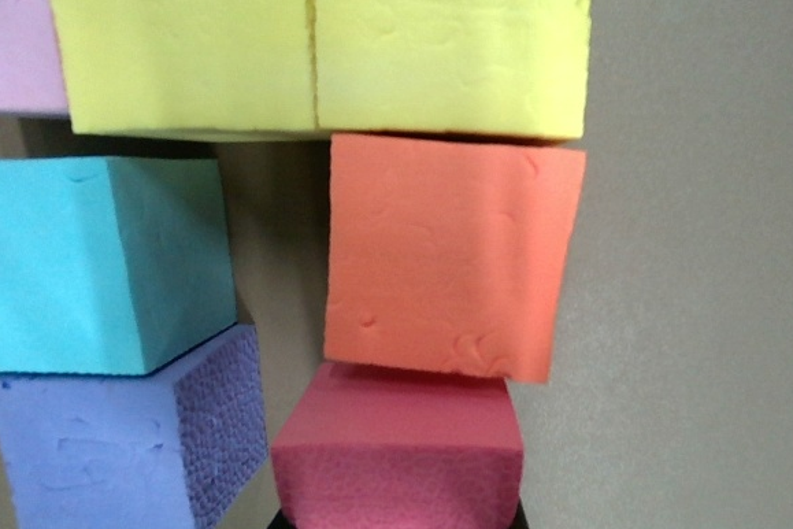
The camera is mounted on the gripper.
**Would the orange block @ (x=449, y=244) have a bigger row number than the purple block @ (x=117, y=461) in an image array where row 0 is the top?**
No

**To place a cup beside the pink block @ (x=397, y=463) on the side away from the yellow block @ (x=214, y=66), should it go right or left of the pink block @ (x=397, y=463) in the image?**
Right

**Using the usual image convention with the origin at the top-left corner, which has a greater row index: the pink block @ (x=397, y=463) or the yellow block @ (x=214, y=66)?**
The pink block

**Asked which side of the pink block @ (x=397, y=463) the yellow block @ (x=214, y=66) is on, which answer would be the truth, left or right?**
Left

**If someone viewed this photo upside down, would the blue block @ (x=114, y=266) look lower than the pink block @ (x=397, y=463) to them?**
Yes

